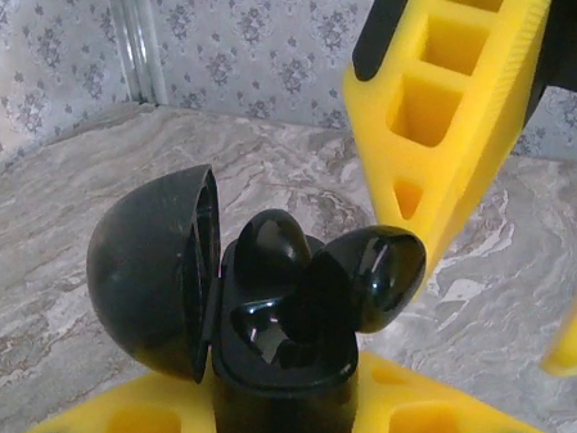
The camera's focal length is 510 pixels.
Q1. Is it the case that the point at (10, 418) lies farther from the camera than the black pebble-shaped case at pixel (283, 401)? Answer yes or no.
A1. Yes.

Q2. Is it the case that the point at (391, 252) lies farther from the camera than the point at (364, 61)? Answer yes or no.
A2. No.

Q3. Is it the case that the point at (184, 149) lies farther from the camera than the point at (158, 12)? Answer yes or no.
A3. No.

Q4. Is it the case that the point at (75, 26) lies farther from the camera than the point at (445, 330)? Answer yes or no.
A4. Yes.

